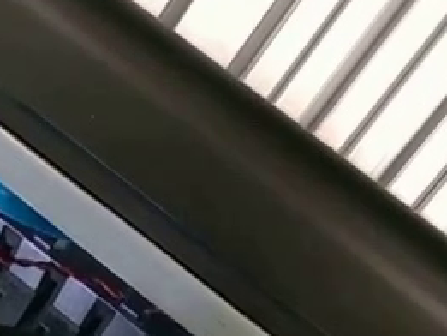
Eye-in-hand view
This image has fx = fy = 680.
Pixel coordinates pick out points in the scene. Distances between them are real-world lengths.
**Give an estimate of the distance between the point at <100, 58> and the point at <358, 158>. Roughly is fine.**
0.19 m

**Estimate, in the real 3D scene, the distance from the point at <348, 50> to the point at <286, 138>. Roughly is fine.**
0.17 m

**distance camera the point at <348, 50>
Roughly is fine.**
0.31 m

**Where along the depth axis is the point at <249, 244>, counting from the camera? Roughly is fine.**
0.14 m

**How much farther than the point at <100, 58> is the point at <358, 158> from the camera? Roughly is fine.**
0.17 m

**How far do you reckon the point at <178, 187> is from the point at <249, 244>? Roughly is fine.**
0.02 m

